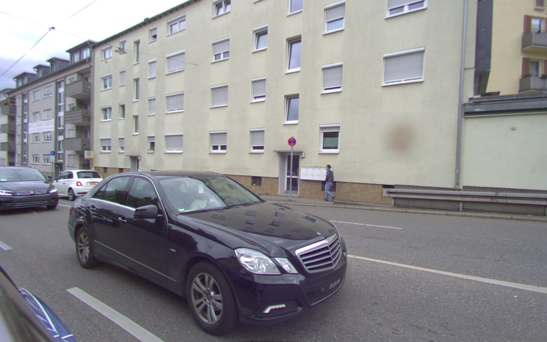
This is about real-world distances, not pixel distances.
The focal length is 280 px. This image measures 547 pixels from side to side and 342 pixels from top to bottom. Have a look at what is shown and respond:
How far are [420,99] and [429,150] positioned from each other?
2.08m

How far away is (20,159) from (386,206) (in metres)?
51.2

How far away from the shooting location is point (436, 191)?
9.72 metres

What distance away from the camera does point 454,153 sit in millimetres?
10995

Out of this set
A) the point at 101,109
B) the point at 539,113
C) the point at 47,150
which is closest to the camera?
the point at 539,113

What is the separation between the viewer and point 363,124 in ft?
42.7

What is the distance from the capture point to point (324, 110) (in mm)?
14091

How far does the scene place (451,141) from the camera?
11.1 m

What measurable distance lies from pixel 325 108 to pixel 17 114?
163 ft

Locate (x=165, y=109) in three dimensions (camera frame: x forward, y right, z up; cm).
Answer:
(2169, -795, 454)

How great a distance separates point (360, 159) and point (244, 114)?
7.47 meters

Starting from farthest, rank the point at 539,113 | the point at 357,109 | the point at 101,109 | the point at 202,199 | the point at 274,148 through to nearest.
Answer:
the point at 101,109, the point at 274,148, the point at 357,109, the point at 539,113, the point at 202,199

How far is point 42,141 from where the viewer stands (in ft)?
121

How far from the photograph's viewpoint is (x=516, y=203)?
339 inches

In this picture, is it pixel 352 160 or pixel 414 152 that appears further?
pixel 352 160

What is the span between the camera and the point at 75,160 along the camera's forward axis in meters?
30.8

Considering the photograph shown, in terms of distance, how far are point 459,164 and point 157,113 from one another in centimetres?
2001

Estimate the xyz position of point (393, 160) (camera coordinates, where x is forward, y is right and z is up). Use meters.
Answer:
(12.30, 5.36, 0.39)

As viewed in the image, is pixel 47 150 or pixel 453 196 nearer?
pixel 453 196

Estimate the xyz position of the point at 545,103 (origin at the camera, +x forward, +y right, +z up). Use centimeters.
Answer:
(941, 915, 216)

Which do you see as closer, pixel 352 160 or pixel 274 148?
pixel 352 160

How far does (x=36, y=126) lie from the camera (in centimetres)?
3784

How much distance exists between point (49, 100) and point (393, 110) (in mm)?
40704
